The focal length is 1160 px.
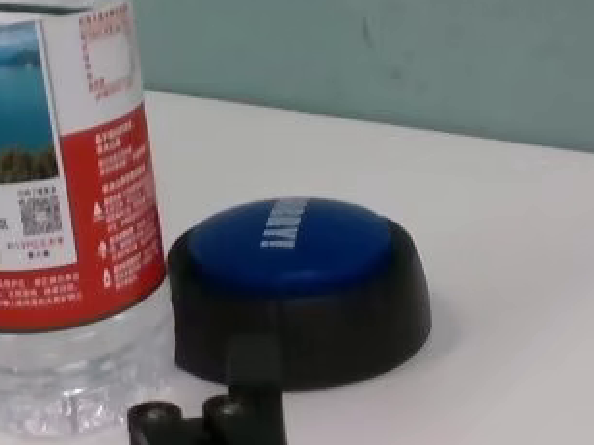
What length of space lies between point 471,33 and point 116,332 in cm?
29.0

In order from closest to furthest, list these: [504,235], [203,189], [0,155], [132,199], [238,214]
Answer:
[0,155]
[132,199]
[238,214]
[504,235]
[203,189]

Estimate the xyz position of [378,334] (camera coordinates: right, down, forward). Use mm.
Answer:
(24, 33, 348)

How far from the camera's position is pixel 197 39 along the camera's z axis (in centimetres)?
64.8

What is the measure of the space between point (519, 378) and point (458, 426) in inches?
1.32

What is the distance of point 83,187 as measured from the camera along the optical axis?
0.977 ft

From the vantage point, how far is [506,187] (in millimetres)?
497

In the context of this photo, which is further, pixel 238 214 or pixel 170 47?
pixel 170 47

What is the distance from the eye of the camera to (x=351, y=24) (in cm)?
58.5

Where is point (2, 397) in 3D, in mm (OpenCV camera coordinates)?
(-81, 48, 319)

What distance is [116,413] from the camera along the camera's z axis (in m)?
0.325

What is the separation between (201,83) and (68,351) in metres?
0.366

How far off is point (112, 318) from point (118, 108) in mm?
58

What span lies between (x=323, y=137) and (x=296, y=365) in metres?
0.250

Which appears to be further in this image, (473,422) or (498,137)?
(498,137)

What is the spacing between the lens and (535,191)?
1.616 ft

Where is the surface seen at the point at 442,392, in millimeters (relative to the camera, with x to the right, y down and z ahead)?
(42, 49, 344)

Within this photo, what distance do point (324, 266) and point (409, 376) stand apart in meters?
0.043

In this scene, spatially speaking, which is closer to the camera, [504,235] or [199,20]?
[504,235]

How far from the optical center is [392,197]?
1.624ft

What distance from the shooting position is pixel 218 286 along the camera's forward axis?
1.128ft

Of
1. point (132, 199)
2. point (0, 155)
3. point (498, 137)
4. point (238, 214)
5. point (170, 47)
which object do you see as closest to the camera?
point (0, 155)

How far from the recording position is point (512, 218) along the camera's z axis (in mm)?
467
